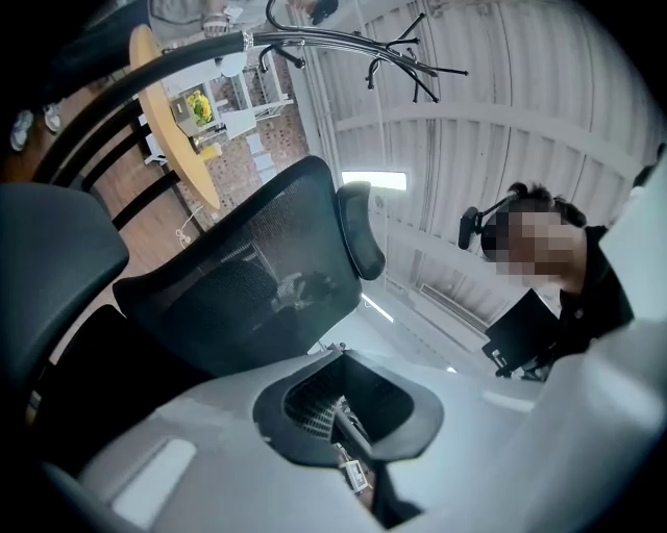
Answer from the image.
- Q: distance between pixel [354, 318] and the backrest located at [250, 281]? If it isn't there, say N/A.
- Around 4.08 m, point to point.
